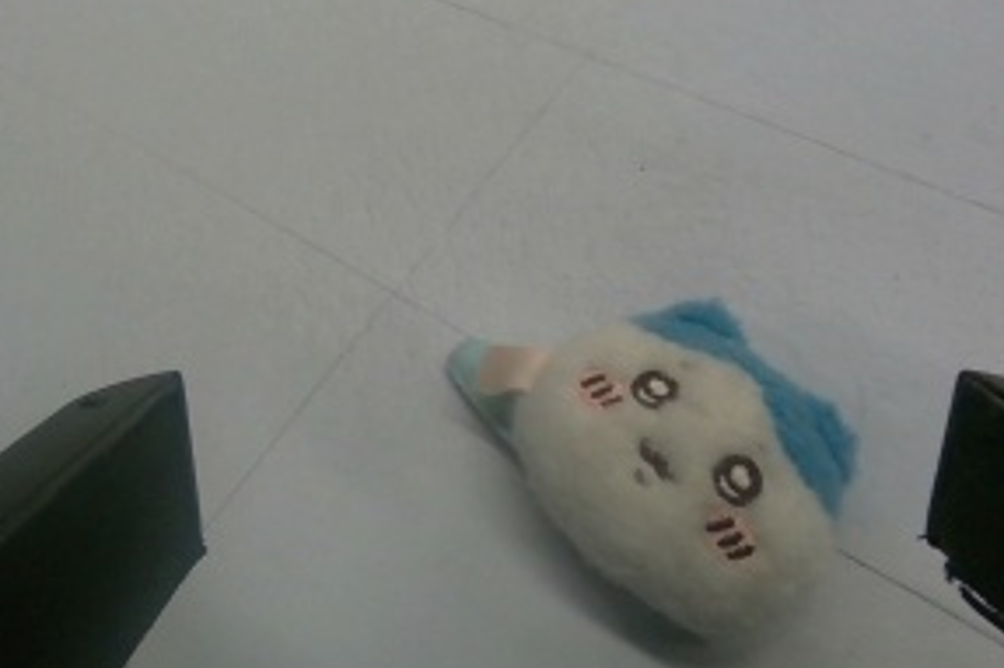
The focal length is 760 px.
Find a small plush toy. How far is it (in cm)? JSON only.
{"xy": [687, 456], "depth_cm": 13.1}
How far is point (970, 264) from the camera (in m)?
0.177
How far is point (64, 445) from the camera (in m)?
0.072
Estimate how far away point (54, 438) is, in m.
0.074
